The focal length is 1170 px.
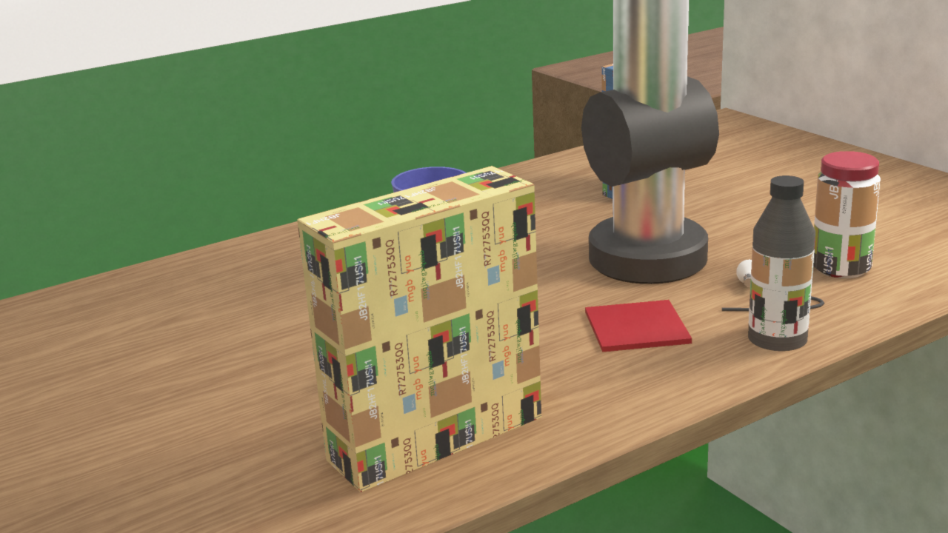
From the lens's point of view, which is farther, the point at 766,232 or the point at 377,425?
the point at 766,232

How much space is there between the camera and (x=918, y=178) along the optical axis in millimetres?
1523

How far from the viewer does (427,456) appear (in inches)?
38.06

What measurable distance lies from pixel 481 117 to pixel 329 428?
3443 mm

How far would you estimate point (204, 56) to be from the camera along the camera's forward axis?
545.3 centimetres

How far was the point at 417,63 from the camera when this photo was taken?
512.8 cm

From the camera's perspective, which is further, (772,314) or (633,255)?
(633,255)

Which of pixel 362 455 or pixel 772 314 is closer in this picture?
pixel 362 455

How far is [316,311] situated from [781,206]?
44.7cm

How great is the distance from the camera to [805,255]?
3.548 feet

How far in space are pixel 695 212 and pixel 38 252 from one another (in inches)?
95.13

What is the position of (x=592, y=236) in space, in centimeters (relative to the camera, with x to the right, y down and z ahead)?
(13.4, -3.4, 131.1)

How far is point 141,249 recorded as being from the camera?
3309 mm

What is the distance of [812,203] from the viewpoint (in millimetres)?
1461

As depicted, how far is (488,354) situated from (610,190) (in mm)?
589

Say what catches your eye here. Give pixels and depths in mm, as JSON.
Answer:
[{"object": "tile", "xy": [637, 326], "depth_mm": 1168}, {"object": "bottle", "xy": [781, 269], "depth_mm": 1084}]

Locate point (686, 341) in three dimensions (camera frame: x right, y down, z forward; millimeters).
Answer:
(207, 73, 1139)

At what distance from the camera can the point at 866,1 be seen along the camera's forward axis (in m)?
1.57
